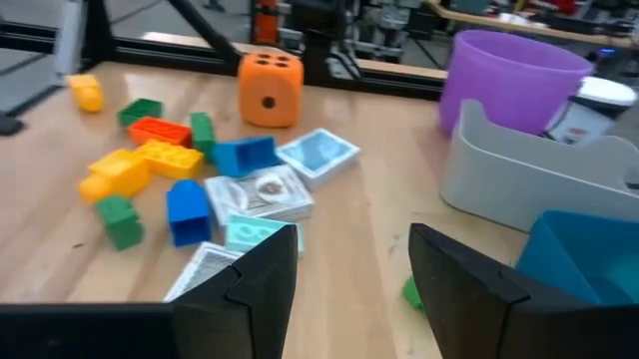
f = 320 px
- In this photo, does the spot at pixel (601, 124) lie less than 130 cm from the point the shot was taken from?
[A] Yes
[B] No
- [B] No
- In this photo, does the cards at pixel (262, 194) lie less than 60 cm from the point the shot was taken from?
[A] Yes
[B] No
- [A] Yes
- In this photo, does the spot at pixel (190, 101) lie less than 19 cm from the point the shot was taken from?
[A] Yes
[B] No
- [B] No
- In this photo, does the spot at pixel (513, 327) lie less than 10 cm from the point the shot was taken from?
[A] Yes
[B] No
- [A] Yes
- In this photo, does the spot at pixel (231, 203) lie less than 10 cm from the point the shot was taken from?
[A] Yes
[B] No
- [B] No
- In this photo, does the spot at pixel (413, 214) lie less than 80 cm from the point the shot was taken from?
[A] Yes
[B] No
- [A] Yes
